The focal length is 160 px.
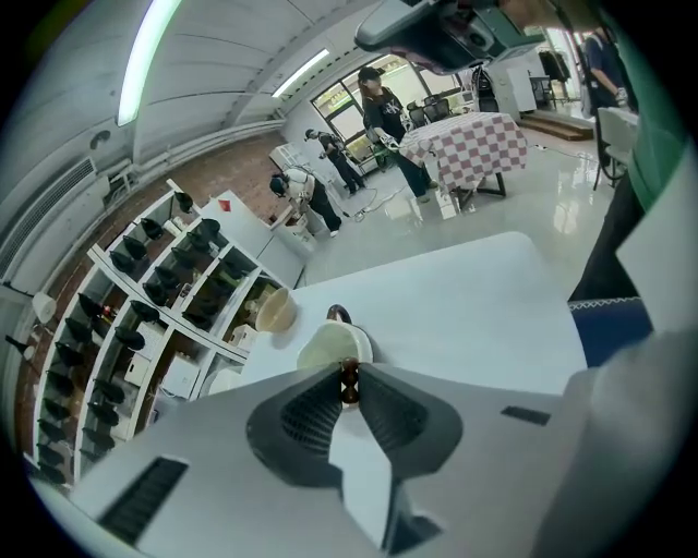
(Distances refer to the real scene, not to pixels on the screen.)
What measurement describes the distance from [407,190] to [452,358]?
2782mm

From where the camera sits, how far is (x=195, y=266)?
135.8cm

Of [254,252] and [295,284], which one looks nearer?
[254,252]

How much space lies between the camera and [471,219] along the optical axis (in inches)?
46.65

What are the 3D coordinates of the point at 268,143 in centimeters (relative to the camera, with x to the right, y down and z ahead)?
(-210.4, -367.9, 336.3)

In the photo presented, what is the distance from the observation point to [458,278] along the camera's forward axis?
0.22 meters

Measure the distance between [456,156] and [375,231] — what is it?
139.4 cm

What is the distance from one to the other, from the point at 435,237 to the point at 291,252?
2.21m

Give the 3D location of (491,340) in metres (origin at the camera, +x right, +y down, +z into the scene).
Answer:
(0.174, 0.072, 0.156)

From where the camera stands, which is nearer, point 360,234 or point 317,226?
point 360,234

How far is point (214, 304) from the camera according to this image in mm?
1412

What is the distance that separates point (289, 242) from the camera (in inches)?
113.75

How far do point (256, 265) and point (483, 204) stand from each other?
2.58m

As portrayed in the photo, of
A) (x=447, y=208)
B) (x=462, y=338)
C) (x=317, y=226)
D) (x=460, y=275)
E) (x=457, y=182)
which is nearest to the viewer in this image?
(x=462, y=338)

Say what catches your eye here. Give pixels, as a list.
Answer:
- cup (335, 349)
- spoon (349, 385)

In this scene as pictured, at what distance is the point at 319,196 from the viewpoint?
2606mm

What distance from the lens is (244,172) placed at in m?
2.76

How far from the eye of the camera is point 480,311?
182 mm
